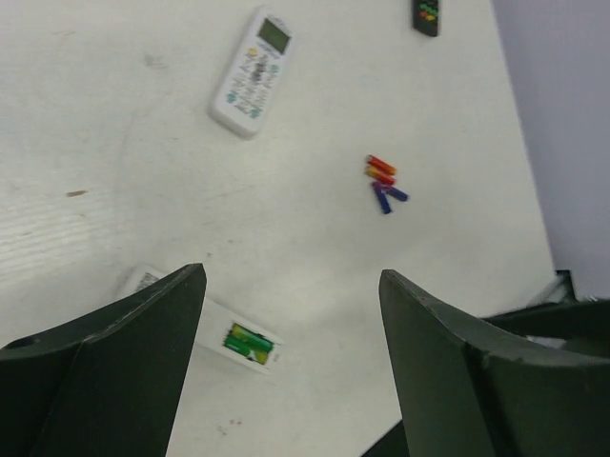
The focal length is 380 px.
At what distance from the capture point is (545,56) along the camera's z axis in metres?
0.63

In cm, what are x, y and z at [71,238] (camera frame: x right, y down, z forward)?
(-17.1, 0.4, 27.4)

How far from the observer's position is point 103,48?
0.29 meters

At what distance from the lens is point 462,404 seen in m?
0.07

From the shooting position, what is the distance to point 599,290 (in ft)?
2.22

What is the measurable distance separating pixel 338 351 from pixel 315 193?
0.17 metres

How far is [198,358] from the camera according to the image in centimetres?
32.0

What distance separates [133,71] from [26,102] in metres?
0.08

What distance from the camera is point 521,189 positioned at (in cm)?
66.0

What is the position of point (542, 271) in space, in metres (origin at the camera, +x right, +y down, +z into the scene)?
(0.440, 0.072, 0.681)

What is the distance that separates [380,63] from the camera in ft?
1.56

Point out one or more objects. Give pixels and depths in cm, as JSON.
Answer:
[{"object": "remote control", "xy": [215, 328], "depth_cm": 31.3}, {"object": "display", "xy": [274, 36], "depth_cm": 36.3}]

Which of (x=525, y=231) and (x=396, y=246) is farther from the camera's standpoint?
(x=525, y=231)

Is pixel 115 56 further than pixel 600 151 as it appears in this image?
No

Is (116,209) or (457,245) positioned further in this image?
(457,245)

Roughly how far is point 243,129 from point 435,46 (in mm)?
368

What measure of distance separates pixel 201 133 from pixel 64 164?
0.11 m

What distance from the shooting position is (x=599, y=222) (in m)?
0.64
